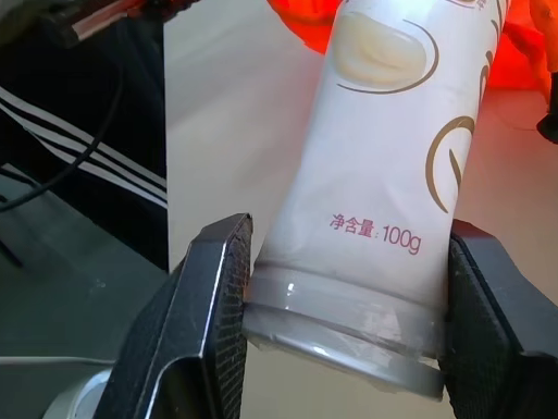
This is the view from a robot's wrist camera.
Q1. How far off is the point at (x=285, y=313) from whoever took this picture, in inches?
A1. 3.0 in

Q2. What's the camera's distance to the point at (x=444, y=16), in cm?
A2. 10.3 cm

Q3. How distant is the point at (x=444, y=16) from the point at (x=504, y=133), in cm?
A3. 8.1 cm

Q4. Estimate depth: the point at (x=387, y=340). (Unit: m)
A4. 0.073 m

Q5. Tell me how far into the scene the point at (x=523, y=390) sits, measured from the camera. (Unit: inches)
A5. 2.4 in

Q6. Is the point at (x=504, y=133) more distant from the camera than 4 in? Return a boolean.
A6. true

